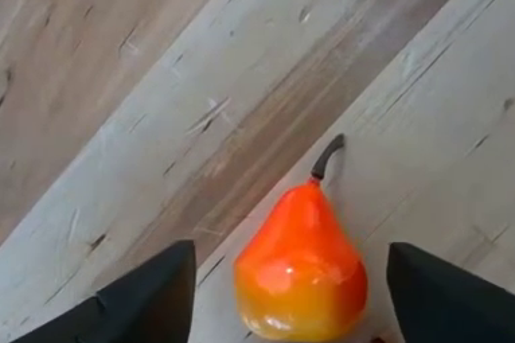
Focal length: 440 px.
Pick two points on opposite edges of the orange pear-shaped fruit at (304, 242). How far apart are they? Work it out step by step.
Actual span: about 2.4 cm
Endpoints: (241, 253), (344, 236)
Span in pixels = sqrt((344 - 241)^2 + (253 - 236)^2) = 104 px
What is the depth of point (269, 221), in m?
0.10
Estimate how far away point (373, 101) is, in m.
0.11
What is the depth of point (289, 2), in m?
0.11
